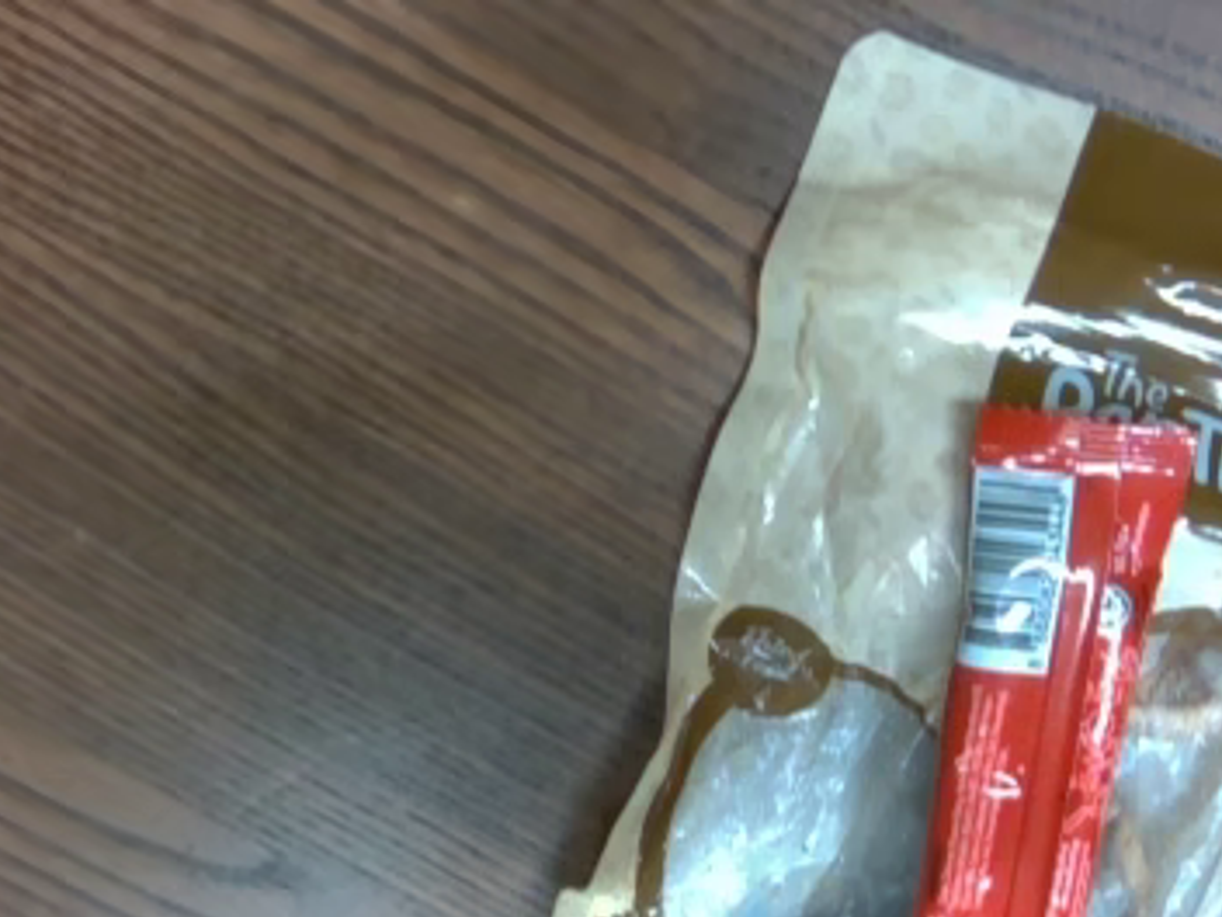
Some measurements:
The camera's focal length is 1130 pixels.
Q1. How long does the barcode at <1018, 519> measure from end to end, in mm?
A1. 32 mm end to end.

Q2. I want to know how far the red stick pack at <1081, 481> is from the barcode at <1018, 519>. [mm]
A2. Just about 11 mm.

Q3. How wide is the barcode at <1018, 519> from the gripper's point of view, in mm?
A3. Looks like 15 mm.

